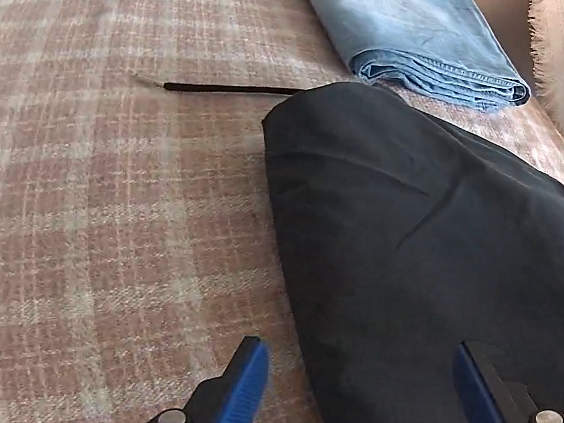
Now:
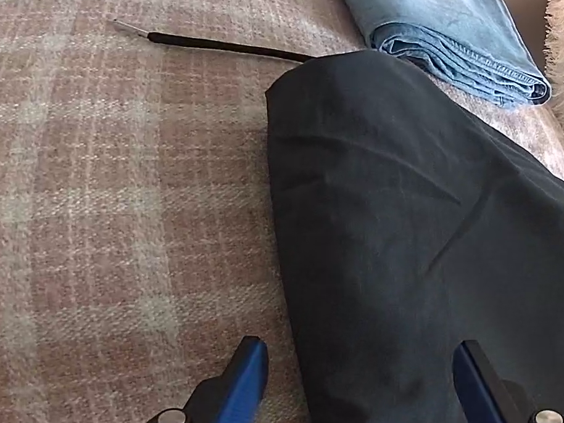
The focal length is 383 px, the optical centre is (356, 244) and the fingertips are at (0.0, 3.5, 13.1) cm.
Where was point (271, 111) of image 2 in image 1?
[266, 137]
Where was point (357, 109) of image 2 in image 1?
[333, 130]
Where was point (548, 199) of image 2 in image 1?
[519, 188]
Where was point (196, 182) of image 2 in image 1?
[211, 195]
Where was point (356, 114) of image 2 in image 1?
[333, 134]
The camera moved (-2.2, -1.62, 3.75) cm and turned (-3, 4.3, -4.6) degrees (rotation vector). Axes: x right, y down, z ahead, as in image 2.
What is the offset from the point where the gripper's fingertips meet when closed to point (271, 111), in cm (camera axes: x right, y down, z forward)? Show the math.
Match in image 1: (266, 137)
Lens distortion: small
Corrected for the turn = (266, 137) rotated by (3, -4.3, 4.6) degrees = (243, 104)
Shift in x = 243 - 271 = -28 px
Pixels from centre = 243 - 356 = -113 px
Depth = (focal length * move right - pixels from centre * move ahead) / shift = (383 * (-2.2) - (-113) * 3.75) / (-28) = (-842.6 - (-423.75)) / (-28) = -418.85 / (-28) = 15.0 cm
Right of the camera: about -3.6 cm
Down from the camera: about -5.6 cm
From the fingertips = (right, down, depth) - fingertips = (-3.6, -5.6, 15.0) - (0.0, 3.5, 13.1) = (-3.6, -9.1, 1.9) cm
Is that point where the fingertips would close? no
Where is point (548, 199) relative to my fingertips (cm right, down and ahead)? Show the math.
Match in image 1: (519, 188)
Lens distortion: too large to triangulate
Depth: about 18.0 cm
Right of the camera: about 10.0 cm
Down from the camera: about -2.4 cm
From the fingertips = (right, down, depth) - fingertips = (10.0, -2.4, 18.0) - (0.0, 3.5, 13.1) = (10.0, -5.9, 4.9) cm
Is that point where the fingertips would close? no
